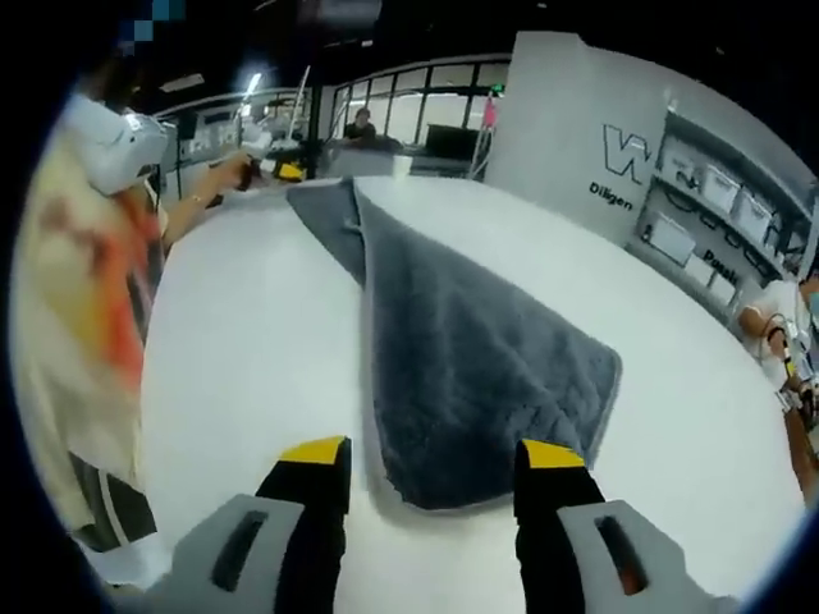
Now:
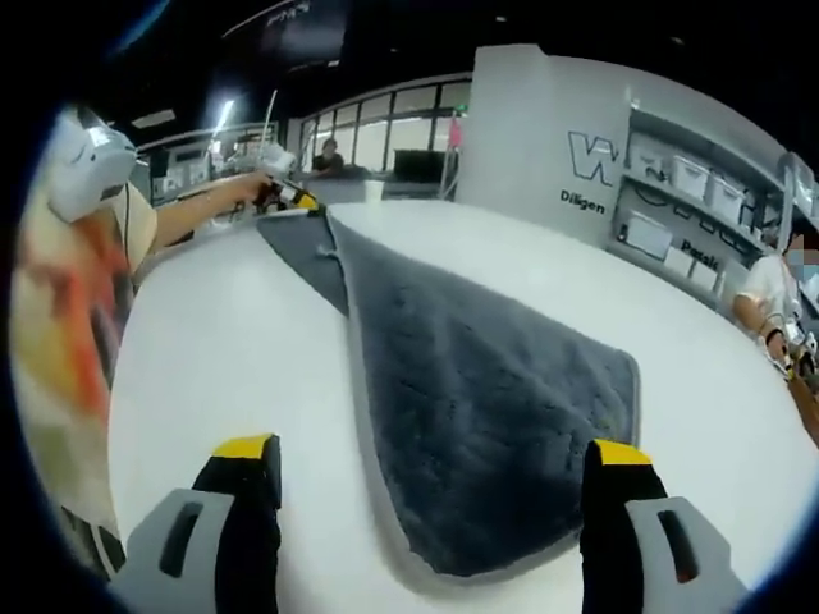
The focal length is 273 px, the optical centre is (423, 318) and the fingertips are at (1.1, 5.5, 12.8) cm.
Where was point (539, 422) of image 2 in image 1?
[509, 395]
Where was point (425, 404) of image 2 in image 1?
[419, 368]
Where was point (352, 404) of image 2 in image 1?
[359, 363]
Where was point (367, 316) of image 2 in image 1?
[380, 288]
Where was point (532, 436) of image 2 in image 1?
[502, 405]
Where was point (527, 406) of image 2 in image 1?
[504, 380]
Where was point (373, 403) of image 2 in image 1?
[375, 364]
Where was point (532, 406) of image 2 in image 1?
[508, 381]
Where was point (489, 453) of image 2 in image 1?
[464, 413]
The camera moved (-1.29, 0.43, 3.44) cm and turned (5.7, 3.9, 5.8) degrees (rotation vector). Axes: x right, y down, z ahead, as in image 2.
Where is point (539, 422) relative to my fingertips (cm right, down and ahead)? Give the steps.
Match in image 1: (509, 395)
Lens distortion: too large to triangulate
Depth by eye ≈ 14.6 cm
Right of the camera ≈ 7.0 cm
Down from the camera ≈ 6.3 cm
From the fingertips = (right, down, depth) - fingertips = (7.0, 6.3, 14.6) - (1.1, 5.5, 12.8) = (5.9, 0.8, 1.8) cm
Between the fingers? no
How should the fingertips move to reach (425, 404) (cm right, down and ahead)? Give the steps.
Match in image 1: (419, 368)
Lens distortion: small
Without the rotation = (419, 368) rotated by (-5.7, -3.9, -5.8) degrees = (407, 398)
Disparity in x = 407 - 425 = -18 px
Pixels from centre = 407 - 423 = -16 px
Depth = (focal length × move right - pixels from centre × move ahead) / disparity = (273 × (-1.29) - (-16) × 3.44) / (-18) = (-352.17 - (-55.04)) / (-18) = -297.13 / (-18) = 16.5 cm
Right of the camera ≈ 0.1 cm
Down from the camera ≈ 5.4 cm
From the fingertips = (right, down, depth) - fingertips = (0.1, 5.4, 16.5) - (1.1, 5.5, 12.8) = (-1.0, -0.1, 3.7) cm
Between the fingers? no
